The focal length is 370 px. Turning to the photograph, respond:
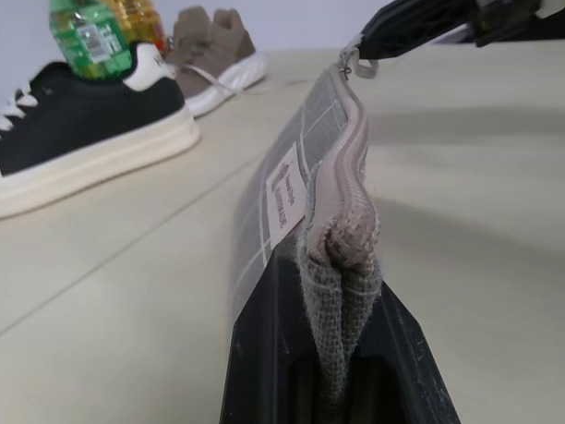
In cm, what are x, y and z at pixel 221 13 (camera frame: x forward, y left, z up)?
(54.4, 9.2, 29.8)

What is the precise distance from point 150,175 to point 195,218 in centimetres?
10.9

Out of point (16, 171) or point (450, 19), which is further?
point (16, 171)

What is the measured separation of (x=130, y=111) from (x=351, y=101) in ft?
0.91

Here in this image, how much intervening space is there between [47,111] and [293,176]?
11.04 inches

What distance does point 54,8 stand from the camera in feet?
1.03

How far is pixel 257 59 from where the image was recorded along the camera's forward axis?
56.1cm

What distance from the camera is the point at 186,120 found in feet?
1.26

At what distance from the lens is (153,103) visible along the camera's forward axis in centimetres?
35.6

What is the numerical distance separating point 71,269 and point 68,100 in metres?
0.17

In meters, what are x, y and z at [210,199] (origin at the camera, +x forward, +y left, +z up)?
(0.294, 0.058, 0.010)

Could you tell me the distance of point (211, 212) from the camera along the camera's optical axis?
27.7 centimetres

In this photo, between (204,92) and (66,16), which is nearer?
(66,16)

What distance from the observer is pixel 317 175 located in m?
0.08

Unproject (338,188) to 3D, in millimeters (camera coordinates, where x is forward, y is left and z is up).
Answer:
(70, -11, 4)

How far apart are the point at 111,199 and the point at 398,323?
317 mm

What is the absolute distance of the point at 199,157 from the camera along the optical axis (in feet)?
1.22

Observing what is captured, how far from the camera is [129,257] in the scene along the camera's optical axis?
0.806 ft

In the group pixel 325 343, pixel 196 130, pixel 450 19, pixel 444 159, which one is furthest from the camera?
pixel 196 130

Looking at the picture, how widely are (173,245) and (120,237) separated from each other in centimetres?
4.9

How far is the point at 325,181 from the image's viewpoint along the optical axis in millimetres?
76

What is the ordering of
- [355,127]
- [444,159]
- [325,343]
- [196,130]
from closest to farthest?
[325,343] → [355,127] → [444,159] → [196,130]
